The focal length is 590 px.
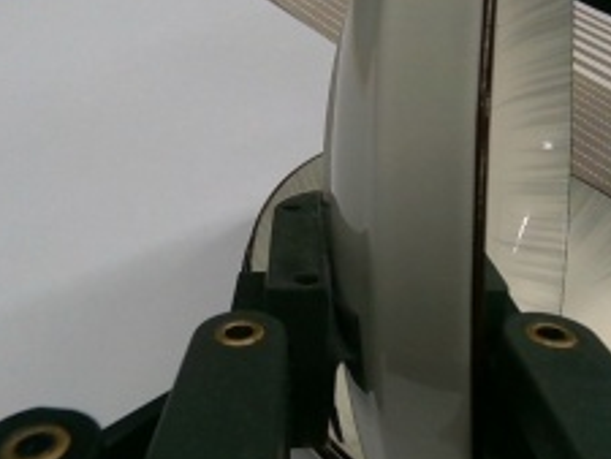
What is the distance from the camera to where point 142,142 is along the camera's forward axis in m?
0.299

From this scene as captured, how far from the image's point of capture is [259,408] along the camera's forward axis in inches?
2.44

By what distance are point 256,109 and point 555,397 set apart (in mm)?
293

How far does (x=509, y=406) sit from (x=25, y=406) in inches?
6.69

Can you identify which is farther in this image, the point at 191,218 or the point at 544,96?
the point at 191,218

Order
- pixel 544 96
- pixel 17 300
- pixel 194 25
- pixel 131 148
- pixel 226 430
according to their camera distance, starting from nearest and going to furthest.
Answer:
1. pixel 226 430
2. pixel 544 96
3. pixel 17 300
4. pixel 131 148
5. pixel 194 25

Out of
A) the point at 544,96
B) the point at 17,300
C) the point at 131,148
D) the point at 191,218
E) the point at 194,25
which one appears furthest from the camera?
the point at 194,25

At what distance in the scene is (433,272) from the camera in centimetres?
6.9

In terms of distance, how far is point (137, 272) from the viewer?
0.782ft

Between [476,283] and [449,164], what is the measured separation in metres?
0.014

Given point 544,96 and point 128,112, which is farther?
point 128,112

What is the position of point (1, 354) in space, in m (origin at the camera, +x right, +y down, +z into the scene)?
(-0.104, 0.043, 0.202)

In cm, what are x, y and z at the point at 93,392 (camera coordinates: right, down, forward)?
(-7.1, 5.5, 19.8)

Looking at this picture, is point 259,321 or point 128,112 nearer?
point 259,321

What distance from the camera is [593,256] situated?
0.255 metres

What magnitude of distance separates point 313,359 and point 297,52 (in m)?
0.342

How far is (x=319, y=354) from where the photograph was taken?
8.2 centimetres

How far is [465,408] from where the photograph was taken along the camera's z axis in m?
0.071

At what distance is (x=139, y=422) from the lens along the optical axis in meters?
0.071

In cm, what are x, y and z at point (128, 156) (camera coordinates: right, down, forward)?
(-8.7, -3.6, 28.9)

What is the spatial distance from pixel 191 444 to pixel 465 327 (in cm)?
3.3

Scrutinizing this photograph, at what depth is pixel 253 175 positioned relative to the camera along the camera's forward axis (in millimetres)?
295

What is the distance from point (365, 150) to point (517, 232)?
0.492 ft
